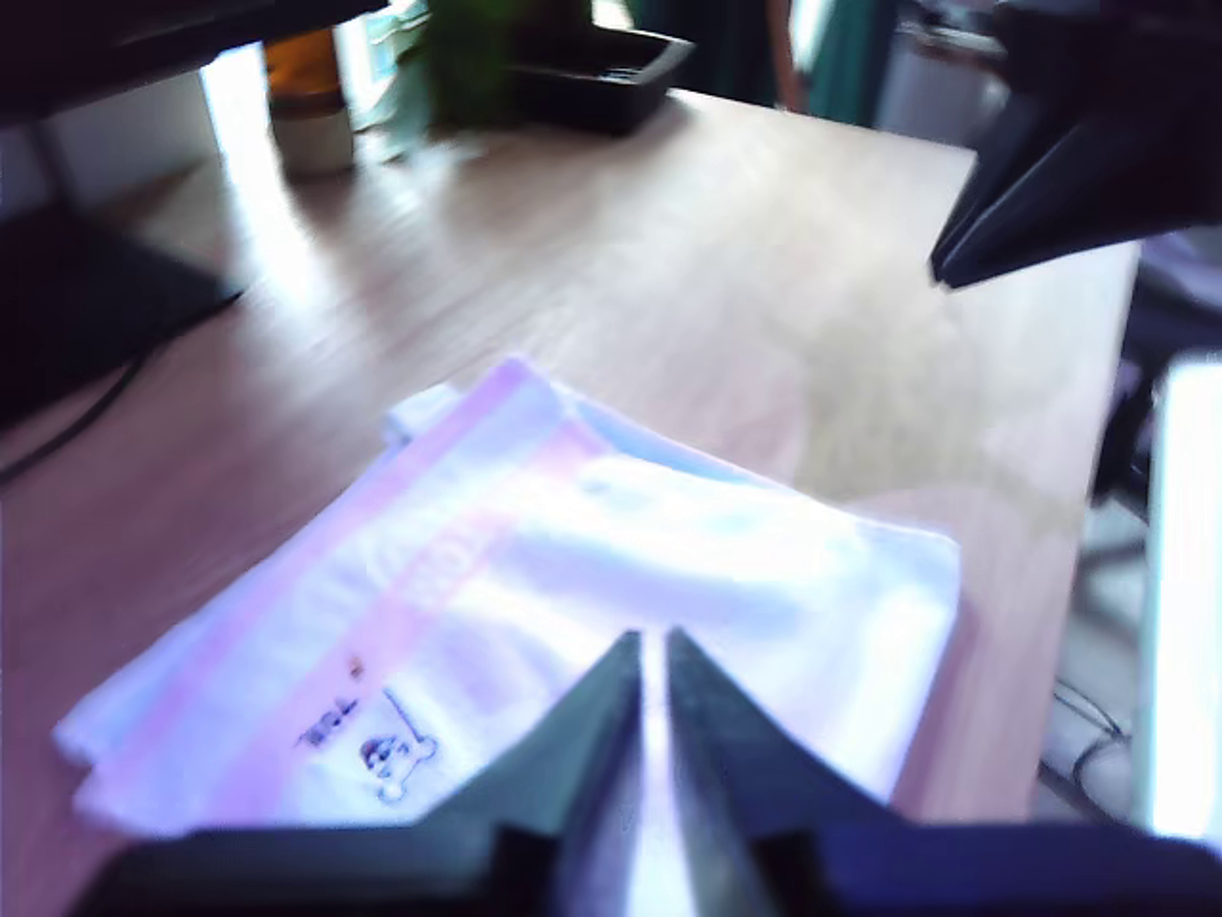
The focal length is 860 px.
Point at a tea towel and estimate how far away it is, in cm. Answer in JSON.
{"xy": [575, 575], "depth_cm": 34.3}
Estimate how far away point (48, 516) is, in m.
0.359
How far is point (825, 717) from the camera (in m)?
0.299
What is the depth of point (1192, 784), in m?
0.281
